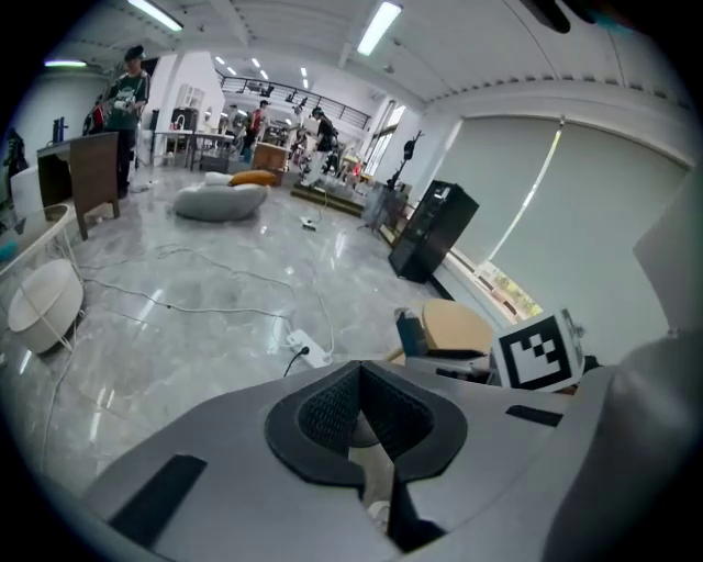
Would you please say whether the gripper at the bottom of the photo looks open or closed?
Closed, fingertips together

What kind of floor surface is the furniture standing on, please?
Shiny grey marble-look floor

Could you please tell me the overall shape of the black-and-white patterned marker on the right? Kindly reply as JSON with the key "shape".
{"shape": "square"}

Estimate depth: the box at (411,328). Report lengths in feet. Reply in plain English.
Looks like 0.8 feet.

